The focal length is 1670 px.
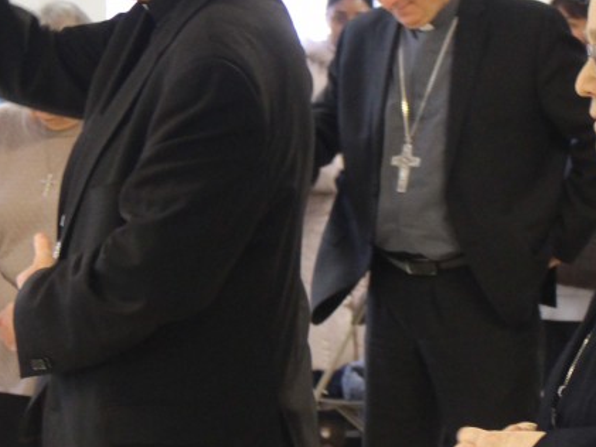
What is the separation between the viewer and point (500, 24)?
13.2 feet

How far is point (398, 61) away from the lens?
4124mm

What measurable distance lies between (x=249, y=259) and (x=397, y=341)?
5.38 ft

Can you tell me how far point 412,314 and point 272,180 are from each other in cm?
162

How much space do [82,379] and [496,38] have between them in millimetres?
1922

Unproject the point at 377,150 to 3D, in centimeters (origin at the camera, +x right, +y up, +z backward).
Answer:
(19, 18, -408)

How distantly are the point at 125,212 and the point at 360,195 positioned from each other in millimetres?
1817

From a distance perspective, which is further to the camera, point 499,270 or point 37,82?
point 499,270

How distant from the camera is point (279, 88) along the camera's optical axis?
7.88ft

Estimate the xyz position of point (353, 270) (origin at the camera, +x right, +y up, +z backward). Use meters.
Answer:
(0.13, -0.11, -4.06)

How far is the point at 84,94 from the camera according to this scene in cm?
271

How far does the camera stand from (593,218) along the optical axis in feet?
13.0

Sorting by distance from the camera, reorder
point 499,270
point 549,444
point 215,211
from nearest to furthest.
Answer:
point 549,444 → point 215,211 → point 499,270

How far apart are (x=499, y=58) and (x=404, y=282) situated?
577 mm

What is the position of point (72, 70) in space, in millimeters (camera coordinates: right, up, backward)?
(-365, 249, -2695)

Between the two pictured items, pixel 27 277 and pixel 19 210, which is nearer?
pixel 27 277

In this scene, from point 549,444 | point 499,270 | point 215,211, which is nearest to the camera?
point 549,444

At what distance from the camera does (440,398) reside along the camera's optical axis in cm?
394

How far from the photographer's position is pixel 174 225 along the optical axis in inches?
89.5

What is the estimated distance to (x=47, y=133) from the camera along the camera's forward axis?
13.6ft

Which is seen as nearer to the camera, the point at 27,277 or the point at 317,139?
the point at 27,277

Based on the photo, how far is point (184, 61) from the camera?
7.67ft

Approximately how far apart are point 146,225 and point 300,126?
31cm
